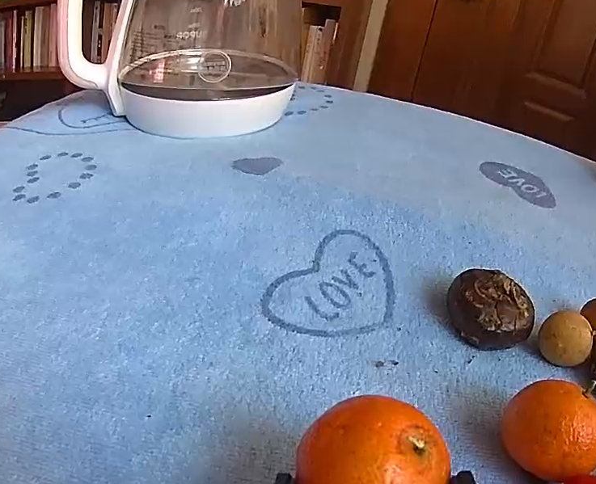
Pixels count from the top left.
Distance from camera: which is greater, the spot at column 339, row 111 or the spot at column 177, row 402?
the spot at column 339, row 111
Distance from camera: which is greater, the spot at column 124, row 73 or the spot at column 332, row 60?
the spot at column 332, row 60
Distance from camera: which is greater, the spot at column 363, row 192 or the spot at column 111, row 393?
the spot at column 363, row 192
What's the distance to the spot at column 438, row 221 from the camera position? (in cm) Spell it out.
twenty-nine centimetres
